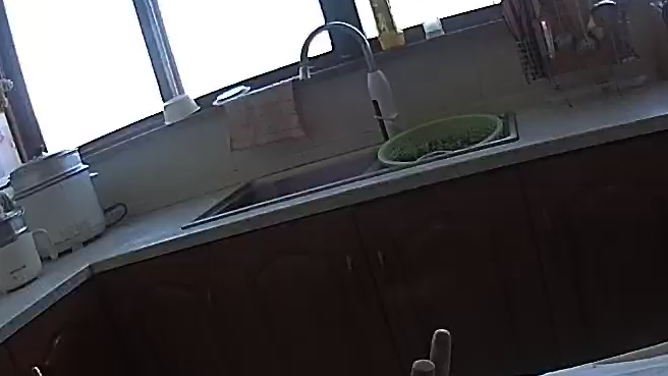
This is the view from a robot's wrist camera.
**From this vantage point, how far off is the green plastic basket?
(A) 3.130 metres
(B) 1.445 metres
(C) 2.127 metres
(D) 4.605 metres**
B

